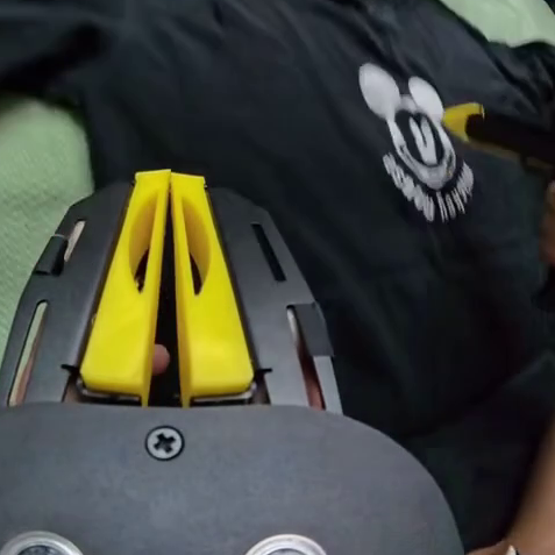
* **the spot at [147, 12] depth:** 20 cm
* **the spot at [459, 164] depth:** 34 cm
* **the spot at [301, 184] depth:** 25 cm
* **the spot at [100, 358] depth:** 6 cm
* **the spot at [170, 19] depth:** 21 cm
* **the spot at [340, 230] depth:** 27 cm
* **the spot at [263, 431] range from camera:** 6 cm
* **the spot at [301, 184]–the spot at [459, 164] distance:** 21 cm
